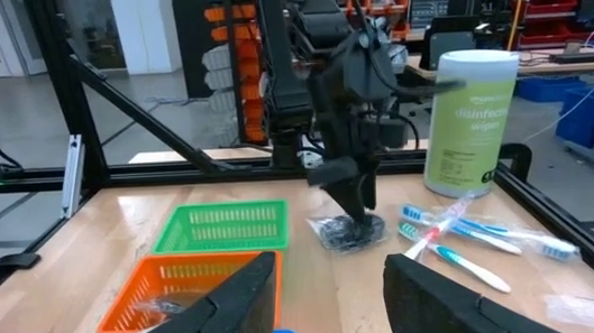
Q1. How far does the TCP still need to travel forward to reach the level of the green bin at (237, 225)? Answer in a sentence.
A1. Along the tool axis, the green bin at (237, 225) sits beyond the tool tip by 368 millimetres.

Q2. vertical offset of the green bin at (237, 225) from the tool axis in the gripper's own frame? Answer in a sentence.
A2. The up/down offset of the green bin at (237, 225) from the tool axis, in the gripper's frame, is 148 millimetres down.

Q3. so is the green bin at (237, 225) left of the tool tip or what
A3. yes

